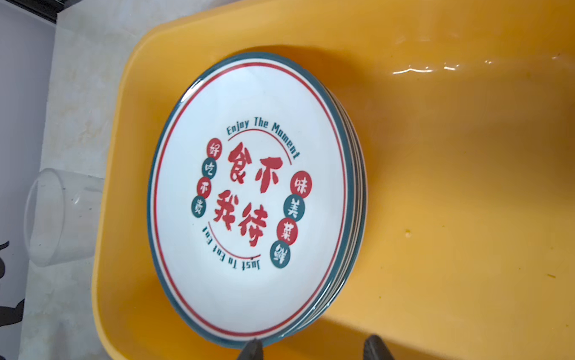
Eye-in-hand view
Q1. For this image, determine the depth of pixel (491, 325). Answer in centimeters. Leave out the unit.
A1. 15.3

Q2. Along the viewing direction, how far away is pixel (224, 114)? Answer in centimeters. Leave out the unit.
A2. 25.0

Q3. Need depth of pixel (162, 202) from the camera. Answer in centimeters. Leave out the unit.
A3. 27.1

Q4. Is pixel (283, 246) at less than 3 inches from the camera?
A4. no

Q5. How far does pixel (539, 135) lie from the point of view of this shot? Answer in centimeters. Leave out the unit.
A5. 15.0

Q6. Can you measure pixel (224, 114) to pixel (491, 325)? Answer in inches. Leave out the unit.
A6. 9.3

